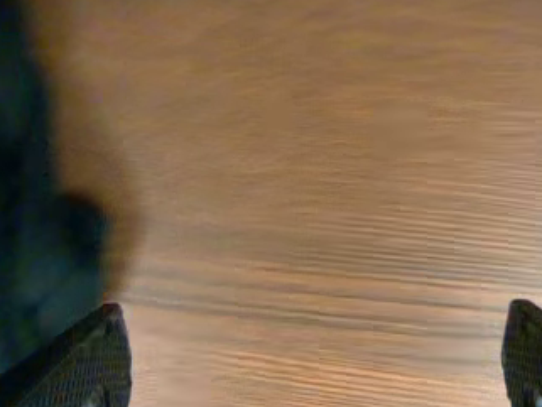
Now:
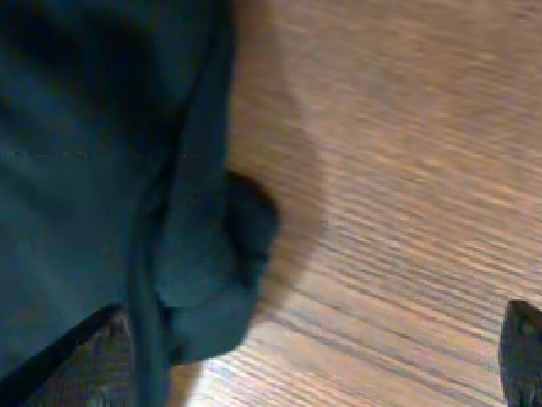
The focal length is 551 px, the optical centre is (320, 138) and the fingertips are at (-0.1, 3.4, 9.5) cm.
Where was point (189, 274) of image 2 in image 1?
[42, 271]
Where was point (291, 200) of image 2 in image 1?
[115, 204]
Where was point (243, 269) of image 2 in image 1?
[87, 262]
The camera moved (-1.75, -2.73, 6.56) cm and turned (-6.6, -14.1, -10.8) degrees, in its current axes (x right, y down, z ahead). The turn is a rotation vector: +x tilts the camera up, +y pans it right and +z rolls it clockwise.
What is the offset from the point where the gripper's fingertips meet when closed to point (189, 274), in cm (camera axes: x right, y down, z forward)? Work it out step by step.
In image 1: (42, 271)
Lens distortion: small
With the camera's turn undone = (42, 271) rotated by (6.6, 14.1, 10.8) degrees = (187, 160)
Shift in y = 160 - 274 = -114 px
Pixels from centre = 160 - 138 = 22 px
Depth = (focal length × move down - pixels from centre × move ahead) / shift = (551 × (-2.73) - 22 × 6.56) / (-114) = (-1504.23 - 144.32) / (-114) = -1648.55 / (-114) = 14.5 cm
Right of the camera = (x - centre x) × depth / focal length = (189 - 320) × 14.5 / 551 = -3.4 cm
Down from the camera = (y - centre y) × depth / focal length = (274 - 138) × 14.5 / 551 = 3.6 cm
Offset = (right, down, depth) - fingertips = (-3.4, 3.6, 14.5) - (-0.1, 3.4, 9.5) = (-3.3, 0.2, 5.0) cm
Is that point where the fingertips would close? no
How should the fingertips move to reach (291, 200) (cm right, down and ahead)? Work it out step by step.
In image 1: (115, 204)
Lens distortion: small
With the camera's turn undone = (115, 204) rotated by (6.6, 14.1, 10.8) degrees = (257, 114)
Shift in y = 114 - 200 = -86 px
Pixels from centre = 114 - 138 = -24 px
Depth = (focal length × move down - pixels from centre × move ahead) / shift = (551 × (-2.73) - (-24) × 6.56) / (-86) = (-1504.23 - (-157.44)) / (-86) = -1346.79 / (-86) = 15.7 cm
Right of the camera = (x - centre x) × depth / focal length = (291 - 320) × 15.7 / 551 = -0.8 cm
Down from the camera = (y - centre y) × depth / focal length = (200 - 138) × 15.7 / 551 = 1.8 cm
Offset = (right, down, depth) - fingertips = (-0.8, 1.8, 15.7) - (-0.1, 3.4, 9.5) = (-0.7, -1.6, 6.2) cm
Is that point where the fingertips would close? no
